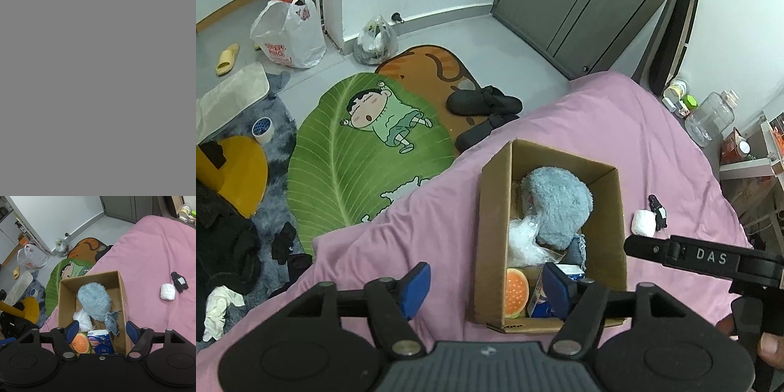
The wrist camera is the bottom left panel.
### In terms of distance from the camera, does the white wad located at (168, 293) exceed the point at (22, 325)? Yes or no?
no

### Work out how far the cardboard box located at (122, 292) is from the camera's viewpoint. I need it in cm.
23

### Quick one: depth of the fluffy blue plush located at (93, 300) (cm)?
26

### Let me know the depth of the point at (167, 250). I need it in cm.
33

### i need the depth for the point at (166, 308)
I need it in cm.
27

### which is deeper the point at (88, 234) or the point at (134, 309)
point at (88, 234)

